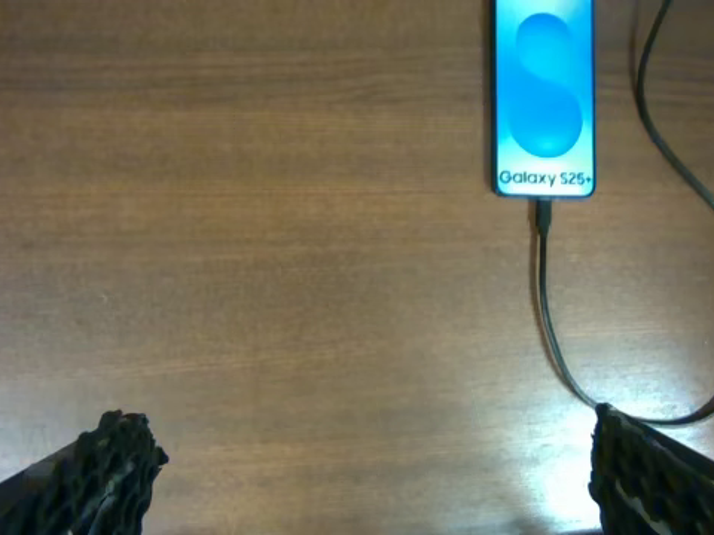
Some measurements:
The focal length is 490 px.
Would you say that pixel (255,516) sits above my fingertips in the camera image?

No.

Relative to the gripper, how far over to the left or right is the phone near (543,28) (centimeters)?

Probably 11.7 cm to the right.

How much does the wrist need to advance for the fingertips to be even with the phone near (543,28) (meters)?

That'd be 0.304 m.

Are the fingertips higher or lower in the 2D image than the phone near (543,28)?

In the 2D image, the fingertips appear lower than the phone near (543,28).

